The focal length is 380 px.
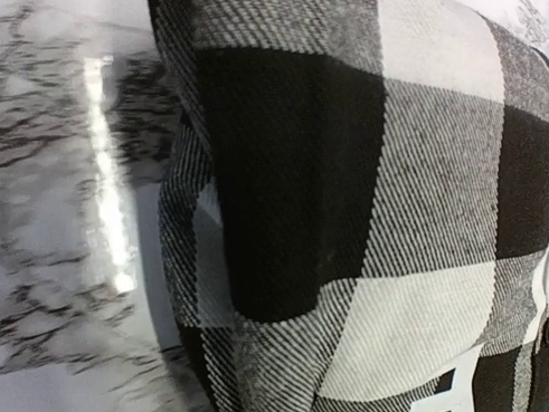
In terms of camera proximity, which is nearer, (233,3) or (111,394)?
(233,3)

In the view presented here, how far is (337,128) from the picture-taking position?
0.053 meters

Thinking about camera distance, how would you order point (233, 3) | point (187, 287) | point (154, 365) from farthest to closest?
point (154, 365), point (187, 287), point (233, 3)

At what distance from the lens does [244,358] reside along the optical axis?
58 millimetres

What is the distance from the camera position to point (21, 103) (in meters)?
0.069

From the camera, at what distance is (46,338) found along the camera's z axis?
0.073 m

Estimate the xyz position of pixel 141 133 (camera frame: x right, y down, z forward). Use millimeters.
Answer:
(-31, -17, 84)

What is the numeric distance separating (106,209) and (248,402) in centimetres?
5.2

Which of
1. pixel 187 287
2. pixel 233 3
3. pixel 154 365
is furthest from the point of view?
pixel 154 365

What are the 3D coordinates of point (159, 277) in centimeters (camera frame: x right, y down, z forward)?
(-2.8, 1.7, 8.8)

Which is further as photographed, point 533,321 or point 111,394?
point 533,321

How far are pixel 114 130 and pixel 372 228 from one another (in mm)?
61

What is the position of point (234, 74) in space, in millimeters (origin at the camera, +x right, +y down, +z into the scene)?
(-5, -17, 48)

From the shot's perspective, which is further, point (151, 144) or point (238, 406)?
point (151, 144)

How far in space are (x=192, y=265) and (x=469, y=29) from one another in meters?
0.074

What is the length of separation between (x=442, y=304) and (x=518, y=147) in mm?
41

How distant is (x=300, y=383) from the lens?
0.195ft

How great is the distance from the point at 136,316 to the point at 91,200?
30mm

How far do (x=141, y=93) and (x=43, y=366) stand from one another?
70 millimetres

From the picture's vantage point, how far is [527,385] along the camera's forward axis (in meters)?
0.106

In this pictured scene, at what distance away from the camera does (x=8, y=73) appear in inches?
2.62

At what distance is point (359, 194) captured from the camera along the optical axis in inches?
2.30

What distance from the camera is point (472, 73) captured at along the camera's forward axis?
0.217ft
